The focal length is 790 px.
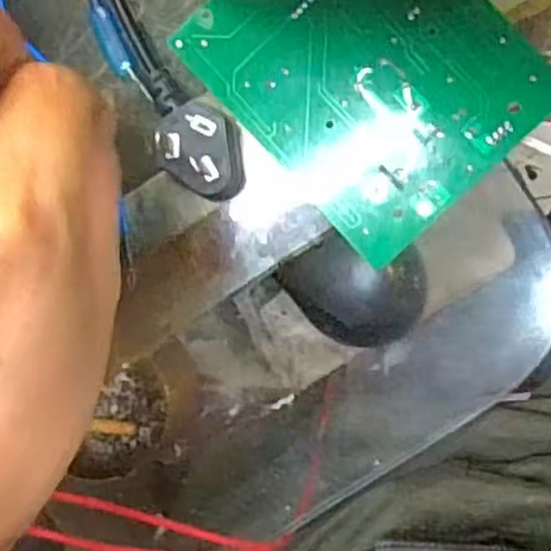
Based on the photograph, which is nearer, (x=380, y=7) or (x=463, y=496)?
(x=380, y=7)

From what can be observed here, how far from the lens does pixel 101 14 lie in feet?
0.985

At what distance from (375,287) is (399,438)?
0.083m

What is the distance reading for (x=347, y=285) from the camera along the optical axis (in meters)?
0.391

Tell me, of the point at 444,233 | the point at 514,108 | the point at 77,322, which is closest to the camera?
the point at 77,322

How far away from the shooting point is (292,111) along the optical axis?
0.908 ft

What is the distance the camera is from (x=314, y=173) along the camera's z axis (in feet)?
0.911

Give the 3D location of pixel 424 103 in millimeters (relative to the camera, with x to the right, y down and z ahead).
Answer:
(52, -60, 269)

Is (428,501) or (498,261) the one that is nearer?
(498,261)

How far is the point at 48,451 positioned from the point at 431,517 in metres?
0.325

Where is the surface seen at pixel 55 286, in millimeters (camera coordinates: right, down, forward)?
(-55, 3, 202)

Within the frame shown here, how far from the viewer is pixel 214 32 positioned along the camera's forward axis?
0.283 m

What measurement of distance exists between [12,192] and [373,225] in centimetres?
12.6

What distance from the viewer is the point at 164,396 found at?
0.424 metres

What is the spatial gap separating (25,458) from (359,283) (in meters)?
0.213

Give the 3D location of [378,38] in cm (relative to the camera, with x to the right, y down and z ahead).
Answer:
(3.6, -8.3, 27.2)

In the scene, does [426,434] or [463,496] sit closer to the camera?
[426,434]

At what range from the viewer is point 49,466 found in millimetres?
227

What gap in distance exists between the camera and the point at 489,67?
0.264m

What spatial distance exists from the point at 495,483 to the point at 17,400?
361 mm

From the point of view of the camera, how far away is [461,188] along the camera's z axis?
268 mm

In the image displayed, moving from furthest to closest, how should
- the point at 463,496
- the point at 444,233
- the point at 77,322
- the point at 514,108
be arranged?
the point at 463,496, the point at 444,233, the point at 514,108, the point at 77,322

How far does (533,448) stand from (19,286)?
0.431 m
